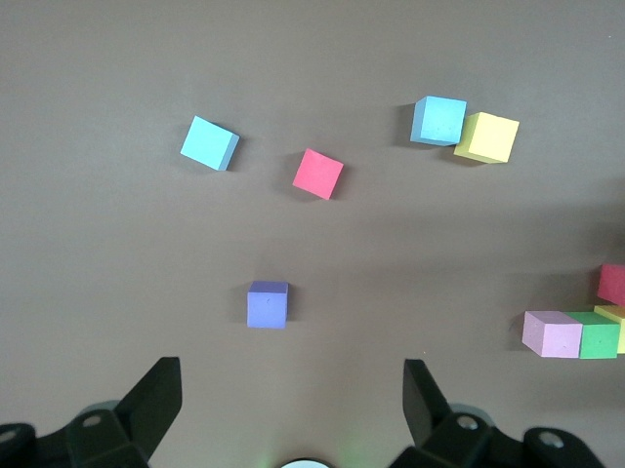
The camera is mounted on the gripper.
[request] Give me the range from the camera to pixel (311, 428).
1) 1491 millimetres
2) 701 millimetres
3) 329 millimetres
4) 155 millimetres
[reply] 2) 701 millimetres
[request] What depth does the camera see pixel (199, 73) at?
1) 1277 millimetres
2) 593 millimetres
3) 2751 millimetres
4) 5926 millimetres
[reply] 2) 593 millimetres
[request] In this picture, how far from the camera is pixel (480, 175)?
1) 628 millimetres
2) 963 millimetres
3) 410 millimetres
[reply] 1) 628 millimetres
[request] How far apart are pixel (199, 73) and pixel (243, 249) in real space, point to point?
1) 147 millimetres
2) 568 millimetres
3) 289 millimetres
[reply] 3) 289 millimetres
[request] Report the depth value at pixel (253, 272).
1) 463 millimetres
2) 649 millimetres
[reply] 2) 649 millimetres
